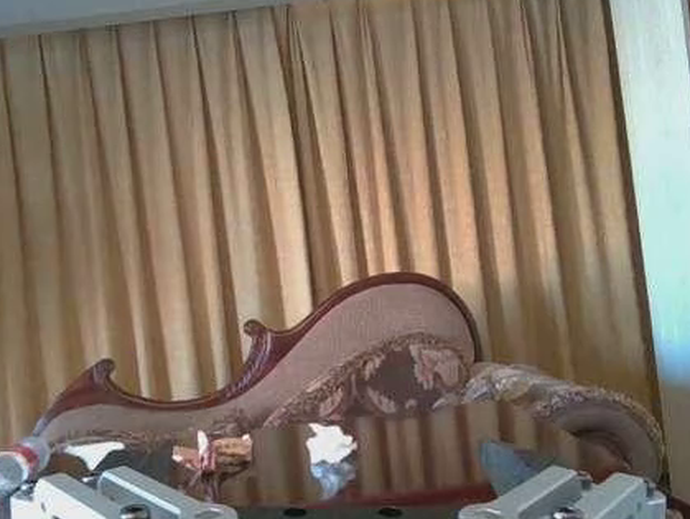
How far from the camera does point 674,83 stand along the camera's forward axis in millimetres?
2290

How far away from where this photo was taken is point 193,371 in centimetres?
281.1

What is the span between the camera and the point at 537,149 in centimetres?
303.5

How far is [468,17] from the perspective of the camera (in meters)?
3.06

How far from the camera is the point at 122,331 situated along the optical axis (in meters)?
2.81

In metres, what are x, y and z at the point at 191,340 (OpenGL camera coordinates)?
(-0.682, -0.360, -2.820)

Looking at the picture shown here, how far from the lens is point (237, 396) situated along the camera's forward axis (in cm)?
229.5

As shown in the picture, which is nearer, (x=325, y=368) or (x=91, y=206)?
(x=325, y=368)

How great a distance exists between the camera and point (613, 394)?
5.031ft

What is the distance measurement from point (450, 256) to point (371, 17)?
3.774 ft

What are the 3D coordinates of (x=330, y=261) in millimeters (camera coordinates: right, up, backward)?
(-70, -9, -2938)

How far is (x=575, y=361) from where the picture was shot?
297.5cm

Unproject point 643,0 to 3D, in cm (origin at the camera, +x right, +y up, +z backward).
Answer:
(106.5, 92.5, -245.3)

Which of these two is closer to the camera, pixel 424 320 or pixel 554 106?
pixel 424 320

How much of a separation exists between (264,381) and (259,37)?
62.05 inches

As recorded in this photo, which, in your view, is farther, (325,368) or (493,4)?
(493,4)

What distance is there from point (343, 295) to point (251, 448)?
56.50 inches

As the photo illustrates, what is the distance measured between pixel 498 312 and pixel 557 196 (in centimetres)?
59.4

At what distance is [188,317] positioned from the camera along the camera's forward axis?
9.282 ft

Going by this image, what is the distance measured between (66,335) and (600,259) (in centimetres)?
244.1

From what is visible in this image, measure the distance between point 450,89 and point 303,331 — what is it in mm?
1381
